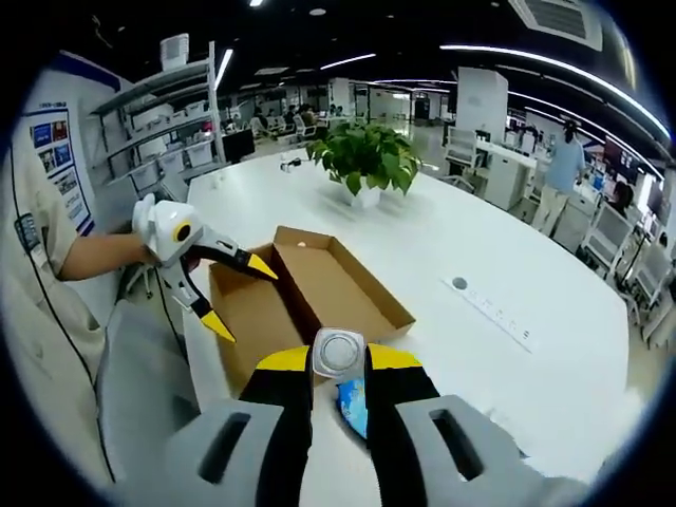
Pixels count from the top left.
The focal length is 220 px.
How far off is the spot at (x=325, y=100) from whoever took this picture?
around 568.3cm
is the spot at (x=186, y=298) closer than 50cm to the camera
Write 1 for yes and 0 for no.
1
Which of the spot at (x=230, y=285) and the spot at (x=469, y=341) is at the front, depth-wise?
the spot at (x=469, y=341)
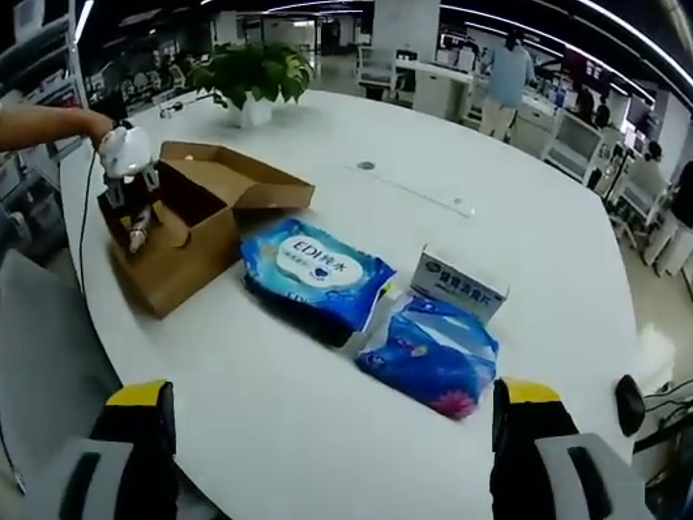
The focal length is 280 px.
How far off is the spot at (x=97, y=295) from whoever took this picture?
around 30.7cm
is the spot at (x=326, y=299) closer than 20cm to the camera
Write 1 for yes and 0 for no.
0
Which of the spot at (x=278, y=469) and the spot at (x=503, y=109) is at the front, depth-wise?
the spot at (x=278, y=469)
